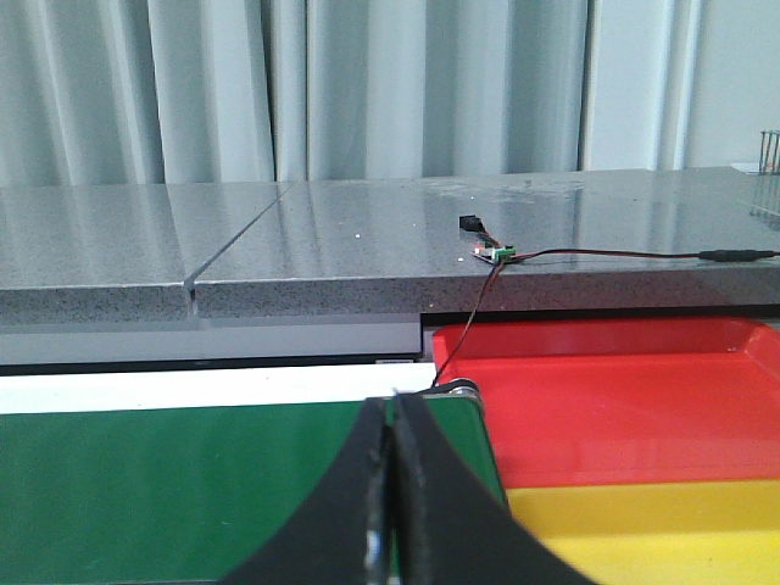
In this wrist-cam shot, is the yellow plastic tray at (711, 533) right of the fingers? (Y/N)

Y.

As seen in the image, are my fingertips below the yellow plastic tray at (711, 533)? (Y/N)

N.

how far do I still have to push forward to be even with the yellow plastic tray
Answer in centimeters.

19.4

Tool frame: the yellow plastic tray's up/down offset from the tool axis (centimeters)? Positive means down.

20.3

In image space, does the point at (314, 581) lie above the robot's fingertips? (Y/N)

N.

